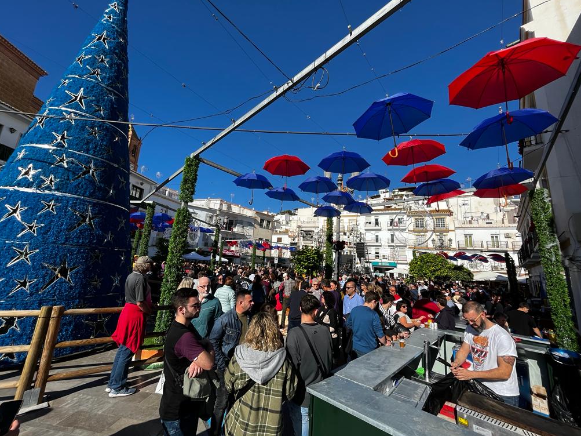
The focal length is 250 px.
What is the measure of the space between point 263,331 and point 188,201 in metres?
5.82

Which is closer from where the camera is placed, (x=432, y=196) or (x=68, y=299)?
(x=68, y=299)

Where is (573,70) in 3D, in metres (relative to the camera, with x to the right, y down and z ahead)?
(9.78, -5.09, 8.48)

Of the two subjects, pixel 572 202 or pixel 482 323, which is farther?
pixel 572 202

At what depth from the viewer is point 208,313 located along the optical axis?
162 inches

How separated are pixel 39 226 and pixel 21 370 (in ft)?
8.27

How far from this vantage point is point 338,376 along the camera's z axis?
1.98m

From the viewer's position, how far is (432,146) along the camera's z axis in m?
7.36

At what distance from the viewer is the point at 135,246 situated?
16602 millimetres

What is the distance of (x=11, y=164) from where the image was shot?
5.02 metres

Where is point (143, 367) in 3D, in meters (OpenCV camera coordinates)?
(-2.76, 2.79, 4.66)

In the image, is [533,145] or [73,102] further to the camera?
[533,145]

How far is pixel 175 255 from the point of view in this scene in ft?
22.6

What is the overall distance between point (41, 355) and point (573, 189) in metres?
14.5

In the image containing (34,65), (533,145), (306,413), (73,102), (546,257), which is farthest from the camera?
(34,65)

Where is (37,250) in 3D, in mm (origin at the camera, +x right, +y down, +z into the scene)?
(-4589, 580, 4523)

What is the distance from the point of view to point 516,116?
5387 millimetres

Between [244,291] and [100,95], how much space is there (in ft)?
18.9

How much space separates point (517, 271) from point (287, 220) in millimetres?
42413

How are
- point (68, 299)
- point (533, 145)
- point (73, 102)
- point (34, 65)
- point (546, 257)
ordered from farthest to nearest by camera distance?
1. point (34, 65)
2. point (533, 145)
3. point (546, 257)
4. point (73, 102)
5. point (68, 299)

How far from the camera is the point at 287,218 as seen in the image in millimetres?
61569

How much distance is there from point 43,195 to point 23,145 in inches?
54.6

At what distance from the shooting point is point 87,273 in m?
4.87
